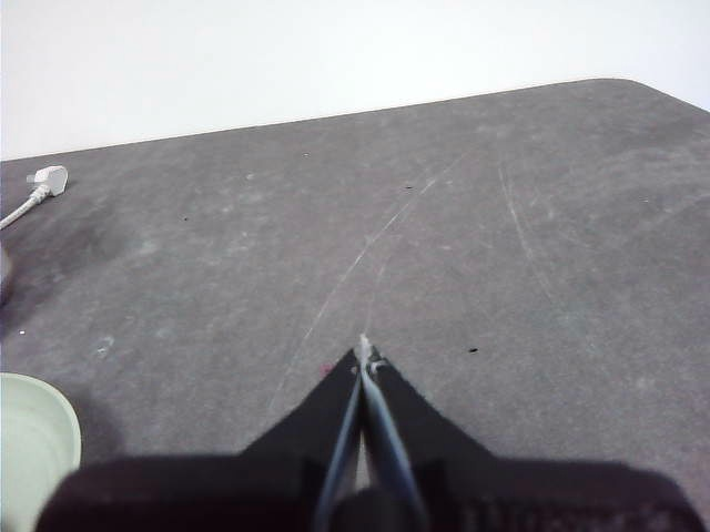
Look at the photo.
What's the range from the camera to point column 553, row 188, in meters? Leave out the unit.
0.474
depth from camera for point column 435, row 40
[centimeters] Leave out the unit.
71.2
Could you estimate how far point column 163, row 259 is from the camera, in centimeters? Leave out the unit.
43.6
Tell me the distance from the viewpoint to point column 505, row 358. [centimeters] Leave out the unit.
29.7
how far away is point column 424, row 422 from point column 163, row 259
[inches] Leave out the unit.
15.5
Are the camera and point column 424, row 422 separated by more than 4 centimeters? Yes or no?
Yes
